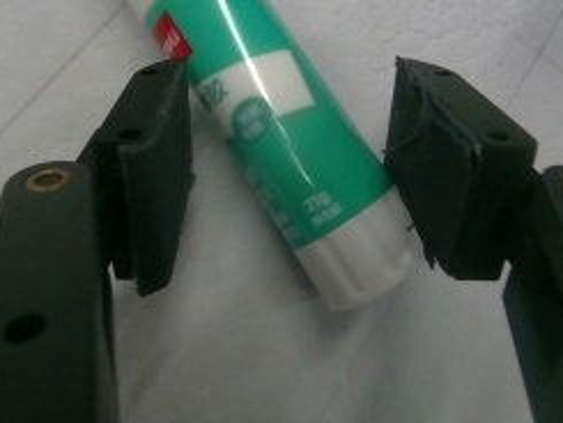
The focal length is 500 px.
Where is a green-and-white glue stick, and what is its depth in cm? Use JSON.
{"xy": [315, 173], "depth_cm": 9.1}
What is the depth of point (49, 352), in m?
0.047
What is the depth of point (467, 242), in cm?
7.4
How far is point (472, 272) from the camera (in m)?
0.077
